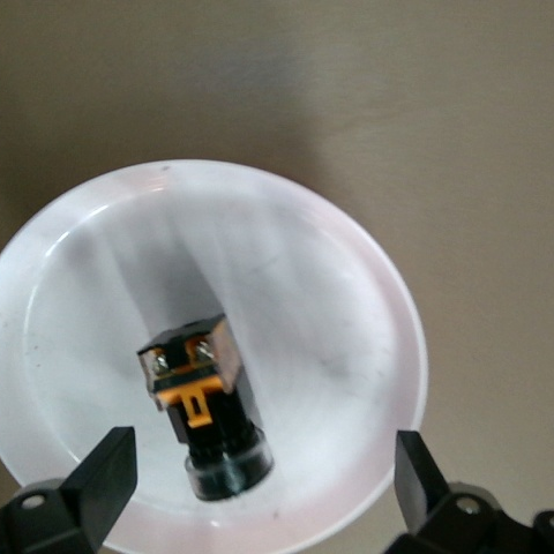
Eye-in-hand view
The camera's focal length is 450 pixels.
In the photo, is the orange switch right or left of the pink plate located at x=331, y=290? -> left
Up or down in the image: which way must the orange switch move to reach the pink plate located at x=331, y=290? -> up
